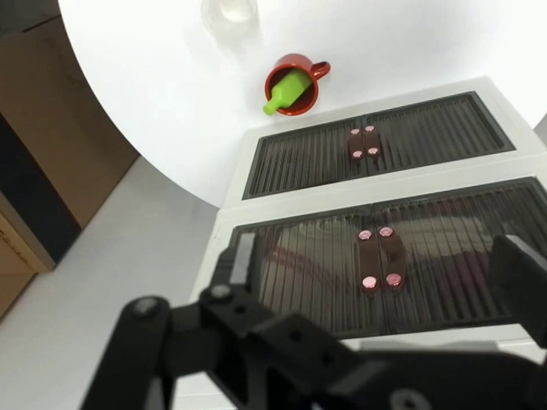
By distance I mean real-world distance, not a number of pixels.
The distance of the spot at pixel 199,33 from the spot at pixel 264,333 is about 0.725 m.
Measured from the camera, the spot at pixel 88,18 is 0.730 m away.
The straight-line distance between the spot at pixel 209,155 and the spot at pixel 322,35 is 0.339 m.
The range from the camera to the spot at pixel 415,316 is 0.390 m.
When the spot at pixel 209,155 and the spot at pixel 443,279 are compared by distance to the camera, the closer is the spot at pixel 443,279.
